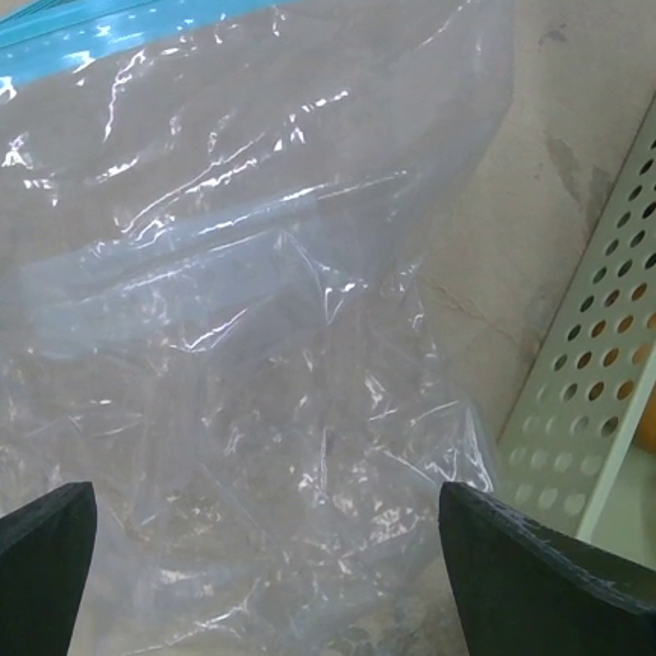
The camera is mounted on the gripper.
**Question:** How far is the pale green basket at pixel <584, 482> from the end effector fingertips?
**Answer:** 13.5 cm

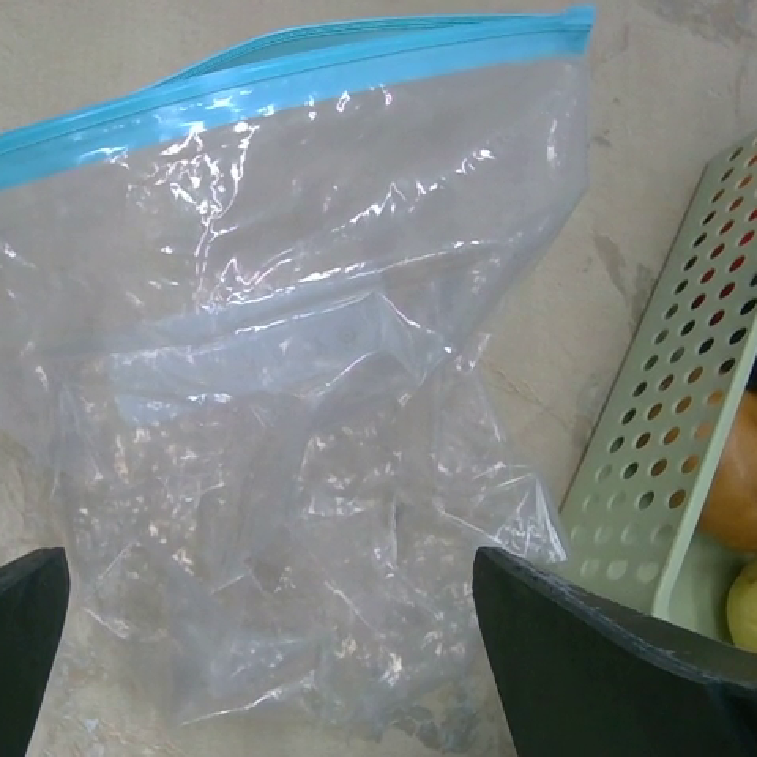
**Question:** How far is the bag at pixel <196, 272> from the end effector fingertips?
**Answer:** 8.9 cm

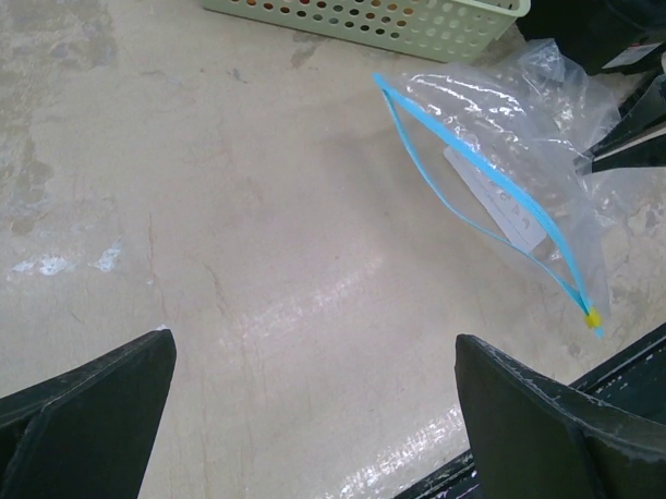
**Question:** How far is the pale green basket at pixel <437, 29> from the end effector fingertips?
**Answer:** 38.0 cm

